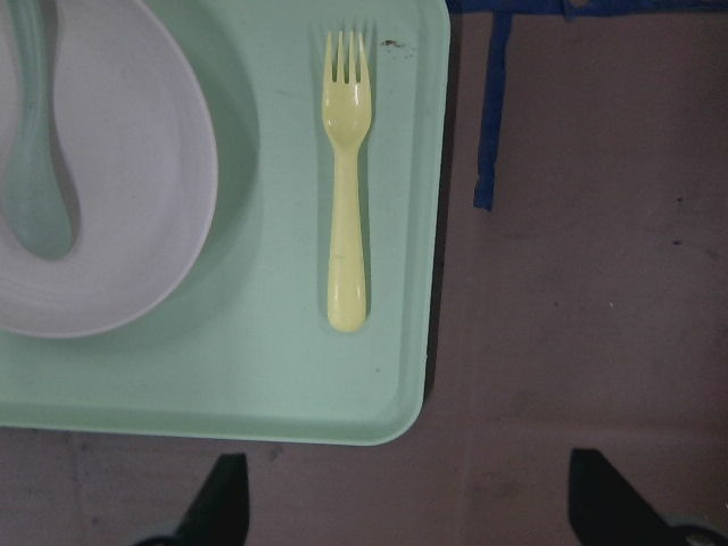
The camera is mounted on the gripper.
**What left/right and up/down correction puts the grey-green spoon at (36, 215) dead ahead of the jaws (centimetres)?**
18.9 left; 7.6 up

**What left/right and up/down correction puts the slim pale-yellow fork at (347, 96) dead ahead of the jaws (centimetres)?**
2.3 left; 13.7 up

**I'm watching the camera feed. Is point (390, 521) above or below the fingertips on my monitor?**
below

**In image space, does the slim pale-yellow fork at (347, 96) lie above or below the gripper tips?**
above

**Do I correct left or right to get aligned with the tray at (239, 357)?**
left

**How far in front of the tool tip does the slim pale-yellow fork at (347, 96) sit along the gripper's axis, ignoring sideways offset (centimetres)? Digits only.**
12.2

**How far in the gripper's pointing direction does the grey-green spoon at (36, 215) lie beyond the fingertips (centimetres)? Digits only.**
12.8

